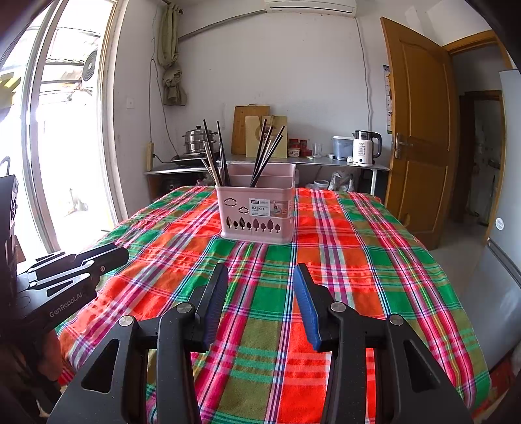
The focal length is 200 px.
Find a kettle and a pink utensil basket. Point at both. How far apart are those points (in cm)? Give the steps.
Kettle: pixel (362, 143), depth ≈ 111.7 cm
Pink utensil basket: pixel (257, 214), depth ≈ 37.2 cm
Difference in the image plane ≈ 83.1 cm
Depth difference = 111.7 - 37.2 = 74.5 cm
Distance = √(difference in the image plane² + depth difference²) = √(83.1² + 74.5²) = 111.6 cm
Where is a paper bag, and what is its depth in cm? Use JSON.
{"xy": [254, 124], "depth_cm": 135.0}
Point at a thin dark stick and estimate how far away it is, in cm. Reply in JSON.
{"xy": [225, 164], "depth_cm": 39.6}
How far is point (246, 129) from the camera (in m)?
1.37
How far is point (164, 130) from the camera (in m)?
1.55
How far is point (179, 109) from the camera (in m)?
1.62
